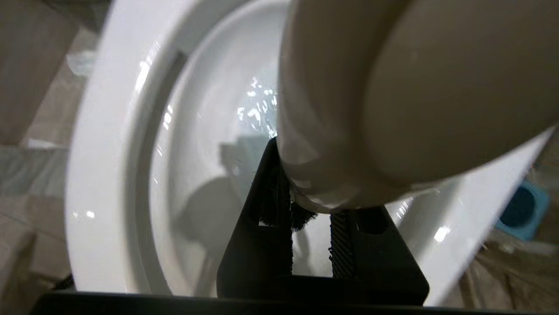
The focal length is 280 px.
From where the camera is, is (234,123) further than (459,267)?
Yes

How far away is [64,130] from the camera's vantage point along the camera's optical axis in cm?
60.4

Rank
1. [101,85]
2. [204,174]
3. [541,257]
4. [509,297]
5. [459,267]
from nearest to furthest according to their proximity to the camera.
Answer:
[101,85]
[459,267]
[204,174]
[541,257]
[509,297]

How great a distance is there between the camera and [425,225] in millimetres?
277

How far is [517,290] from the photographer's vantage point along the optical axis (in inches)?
25.72

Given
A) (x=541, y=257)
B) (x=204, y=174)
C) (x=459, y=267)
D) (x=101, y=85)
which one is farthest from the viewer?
(x=541, y=257)

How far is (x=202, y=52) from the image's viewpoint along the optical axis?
277mm

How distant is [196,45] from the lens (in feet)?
0.86

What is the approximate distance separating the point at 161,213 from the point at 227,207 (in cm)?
9.5

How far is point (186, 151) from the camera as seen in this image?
316mm

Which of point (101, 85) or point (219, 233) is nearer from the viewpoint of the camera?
point (101, 85)

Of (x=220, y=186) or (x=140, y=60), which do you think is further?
(x=220, y=186)

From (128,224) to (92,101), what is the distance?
0.334 ft

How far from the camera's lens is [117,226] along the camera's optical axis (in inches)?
8.78

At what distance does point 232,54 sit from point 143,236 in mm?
205

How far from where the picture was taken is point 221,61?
304mm

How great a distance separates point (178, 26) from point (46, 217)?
631 millimetres

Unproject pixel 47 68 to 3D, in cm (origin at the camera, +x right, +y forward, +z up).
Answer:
(-47.8, 56.9, 18.1)

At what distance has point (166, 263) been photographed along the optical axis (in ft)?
0.93

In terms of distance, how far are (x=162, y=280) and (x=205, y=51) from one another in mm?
229

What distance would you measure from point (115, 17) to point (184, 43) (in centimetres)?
5.3

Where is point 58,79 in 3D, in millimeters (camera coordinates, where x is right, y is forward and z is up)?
(-481, 600, 167)

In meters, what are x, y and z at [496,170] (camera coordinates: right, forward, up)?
(0.197, 0.252, -0.012)
